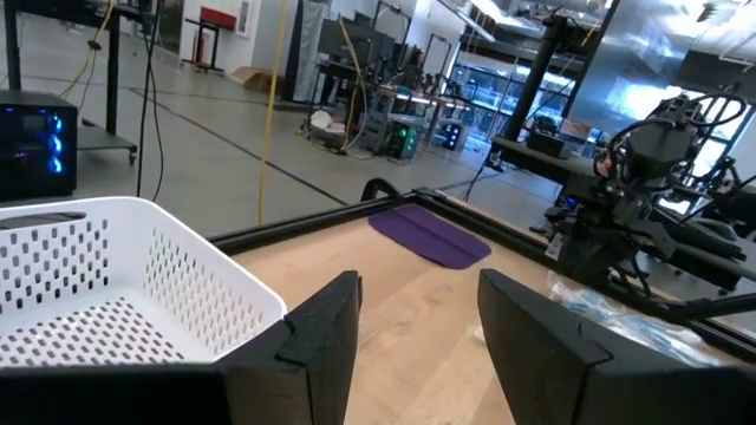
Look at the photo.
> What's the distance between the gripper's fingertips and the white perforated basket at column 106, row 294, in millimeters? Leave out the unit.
324
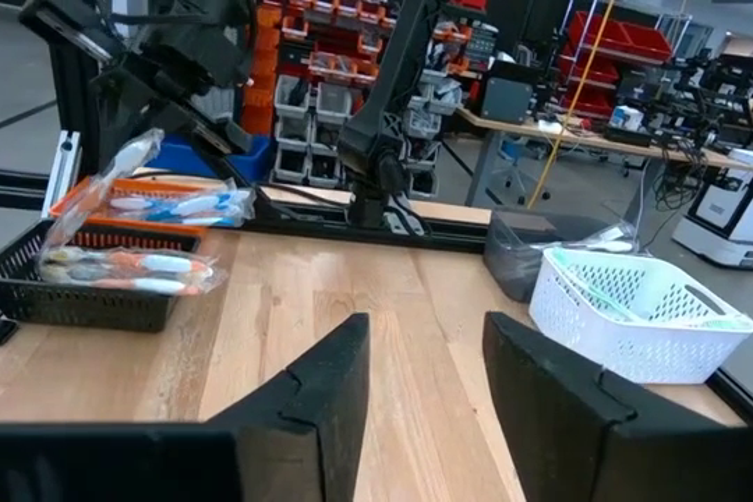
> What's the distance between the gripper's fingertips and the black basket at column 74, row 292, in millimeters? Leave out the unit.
378
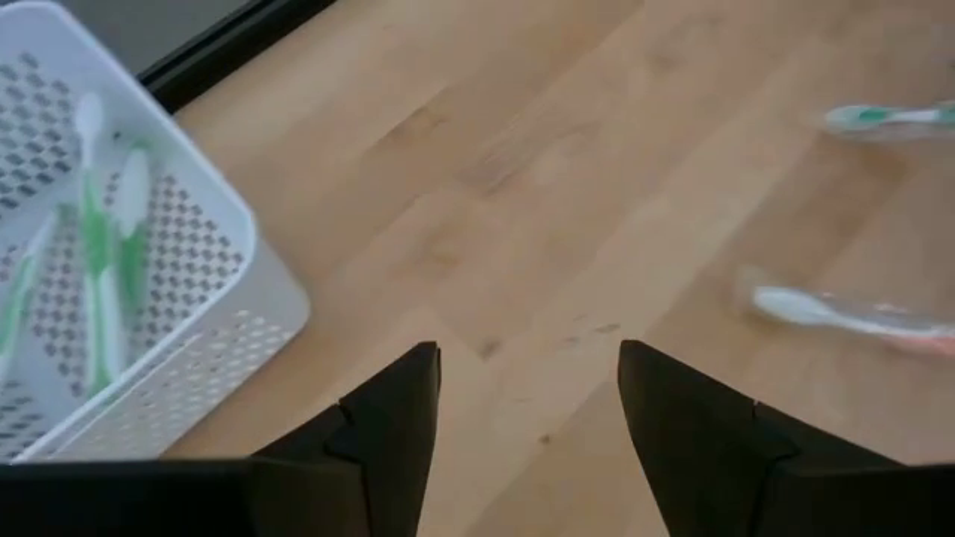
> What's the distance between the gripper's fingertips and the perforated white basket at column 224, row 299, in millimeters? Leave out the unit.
117
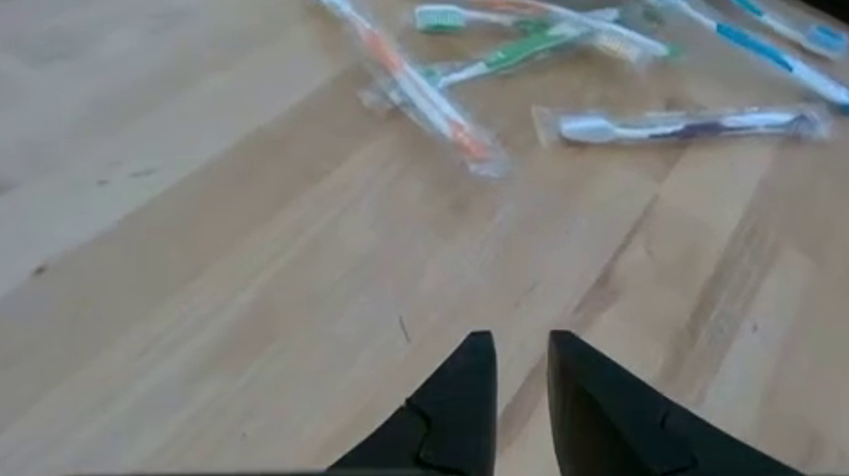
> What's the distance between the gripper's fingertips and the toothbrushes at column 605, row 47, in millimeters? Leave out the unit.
335
